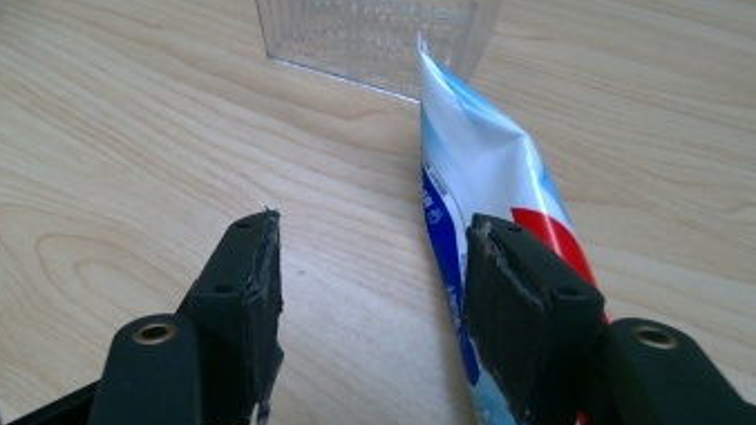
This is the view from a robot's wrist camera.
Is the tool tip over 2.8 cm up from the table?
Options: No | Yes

Yes

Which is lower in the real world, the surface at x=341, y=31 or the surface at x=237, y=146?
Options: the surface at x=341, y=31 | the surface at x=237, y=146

the surface at x=237, y=146

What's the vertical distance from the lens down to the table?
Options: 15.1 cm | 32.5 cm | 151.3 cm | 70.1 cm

15.1 cm

